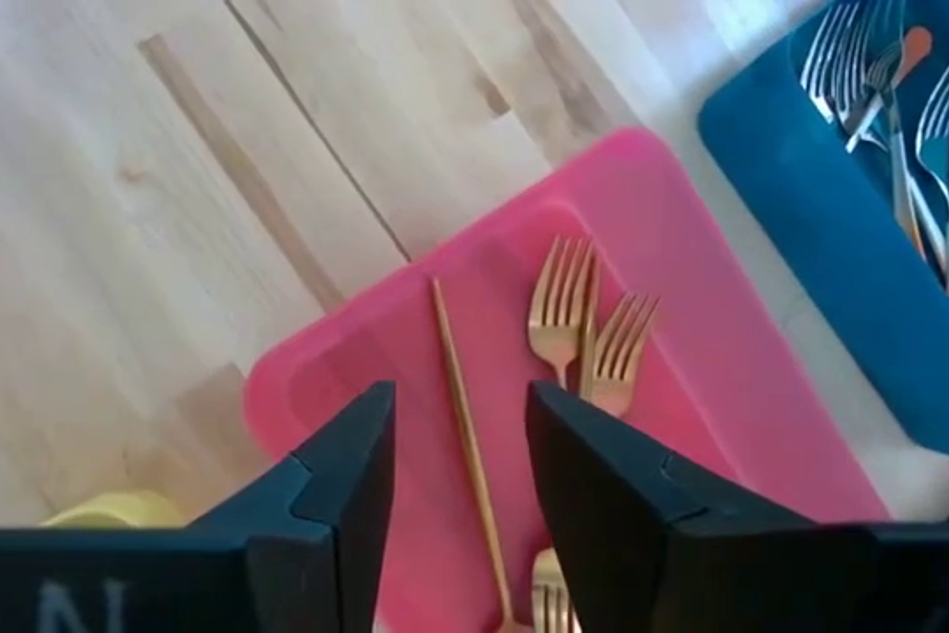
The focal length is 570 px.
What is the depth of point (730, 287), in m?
0.23
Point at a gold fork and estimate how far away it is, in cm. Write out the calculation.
Location: (561, 282)
Endpoints: (550, 362), (567, 239)
Apparent size = √((567 − 550)² + (362 − 239)²) = 124 px
Real size ≈ 6.1 cm
Distance = focal length × real size ÷ apparent size = 570 × 6.1 ÷ 124 = 28.0 cm
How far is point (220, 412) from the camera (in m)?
0.24
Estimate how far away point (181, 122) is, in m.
0.25
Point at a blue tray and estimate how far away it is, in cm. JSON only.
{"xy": [816, 194], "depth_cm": 26.5}
